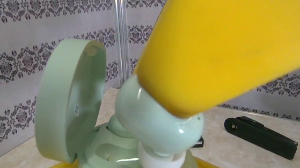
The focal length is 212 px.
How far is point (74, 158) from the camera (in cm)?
6.6
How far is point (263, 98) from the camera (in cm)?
67.3
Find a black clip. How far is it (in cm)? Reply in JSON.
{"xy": [261, 135], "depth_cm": 48.2}
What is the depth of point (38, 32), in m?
0.553
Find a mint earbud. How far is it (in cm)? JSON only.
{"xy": [159, 123], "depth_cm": 4.5}
